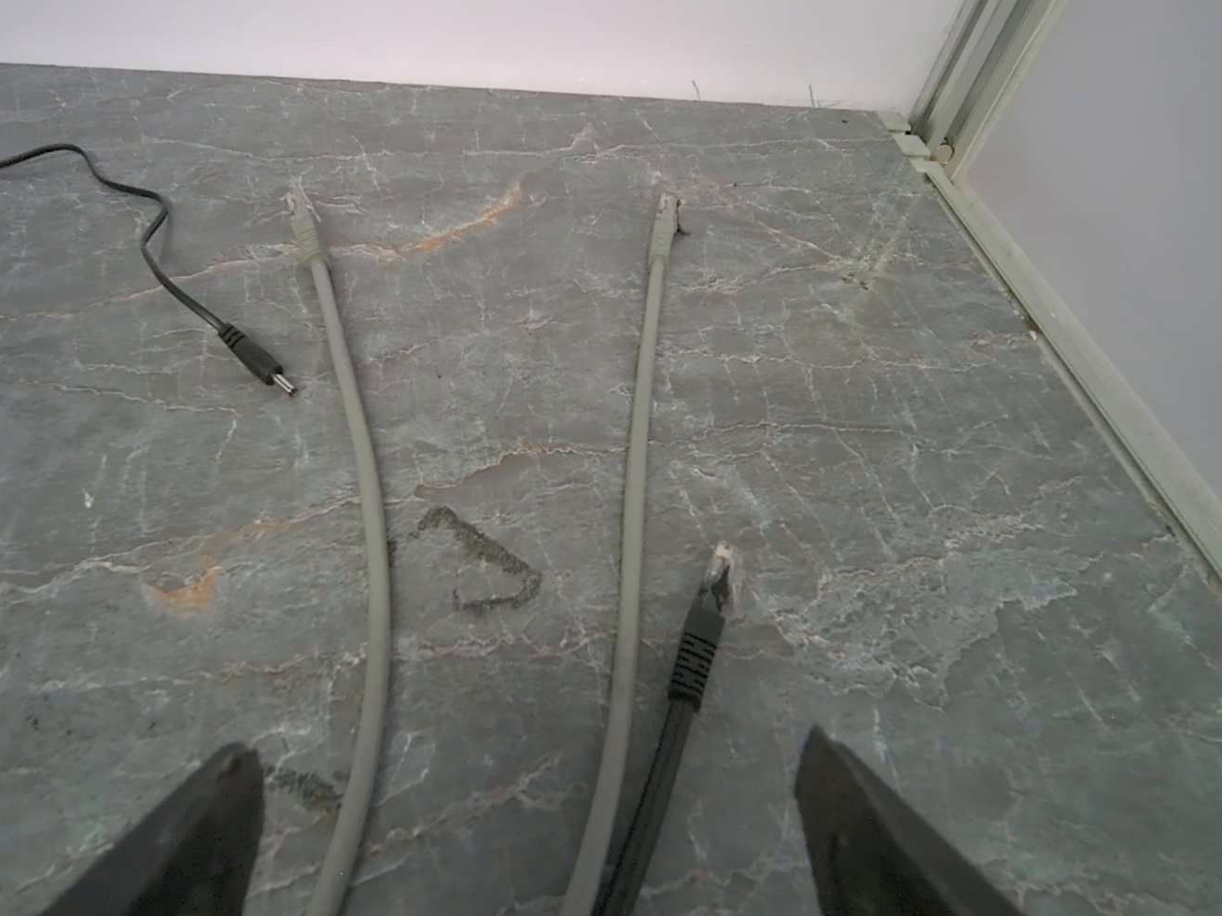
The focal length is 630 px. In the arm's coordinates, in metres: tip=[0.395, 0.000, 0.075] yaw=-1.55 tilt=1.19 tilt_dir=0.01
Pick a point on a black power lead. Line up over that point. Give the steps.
Black power lead: at (704, 623)
Spot straight below the gripper: (517, 858)
Error right in the picture ≈ 0.051 m
Error up in the picture ≈ 0.051 m
Picture right, in the arm's axes = (cos(yaw), sin(yaw)) = (cos(-1.55), sin(-1.55)) = (0.021, -1.000)
Picture up, in the arm's axes = (-sin(yaw), cos(yaw)) = (1.000, 0.021)
Move = error right × picture right + error up × picture up = 0.051 × (0.021, -1.000) + 0.051 × (1.000, 0.021) = (0.052, -0.050) m
New position = tip + move = (0.395, 0.000) + (0.052, -0.050) = (0.447, -0.050) m
Length of the move = √(0.052² + (-0.050)²) = 0.072 m
Lined up to begin with (within 0.02 m)? 0.072 ≥ 0.02, so no
